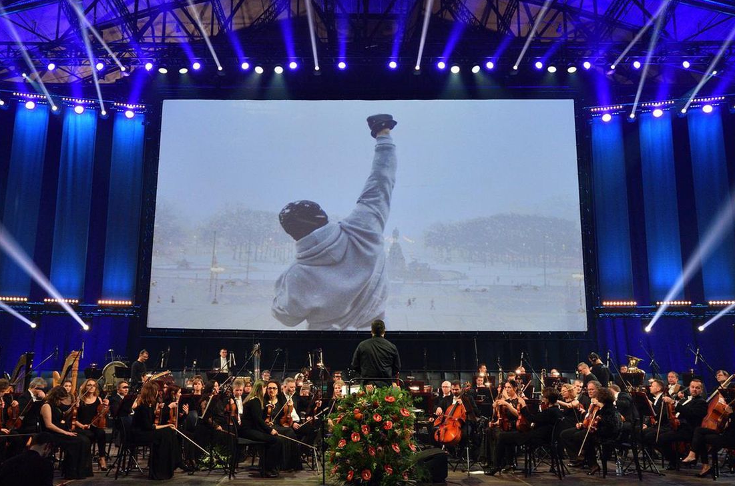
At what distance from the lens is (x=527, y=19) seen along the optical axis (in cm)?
1516

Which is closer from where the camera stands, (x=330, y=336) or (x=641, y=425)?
(x=641, y=425)

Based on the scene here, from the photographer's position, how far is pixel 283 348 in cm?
1376

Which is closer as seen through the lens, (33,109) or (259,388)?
(259,388)

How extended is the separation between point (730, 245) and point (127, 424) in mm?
12795

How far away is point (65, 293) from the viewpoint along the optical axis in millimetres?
14460

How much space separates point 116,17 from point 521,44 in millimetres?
8219

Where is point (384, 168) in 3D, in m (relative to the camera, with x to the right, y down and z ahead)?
(0.34, -1.55, 13.84)

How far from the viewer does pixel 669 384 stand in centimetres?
1002

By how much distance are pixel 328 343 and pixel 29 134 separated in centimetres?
836

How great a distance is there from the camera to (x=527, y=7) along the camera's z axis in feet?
47.7

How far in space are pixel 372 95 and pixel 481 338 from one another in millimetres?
5663

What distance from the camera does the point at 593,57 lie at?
13.6 meters

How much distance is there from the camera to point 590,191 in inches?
570

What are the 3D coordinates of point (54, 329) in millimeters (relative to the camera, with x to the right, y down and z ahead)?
(-6805, 1886, 14400)

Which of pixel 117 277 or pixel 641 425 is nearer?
pixel 641 425

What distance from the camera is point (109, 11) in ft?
45.2

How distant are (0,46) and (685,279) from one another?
15.1 m

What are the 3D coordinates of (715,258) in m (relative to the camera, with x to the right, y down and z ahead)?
(7.49, 0.33, 14.65)

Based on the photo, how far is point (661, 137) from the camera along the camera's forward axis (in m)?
15.3

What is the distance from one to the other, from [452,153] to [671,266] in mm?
5458
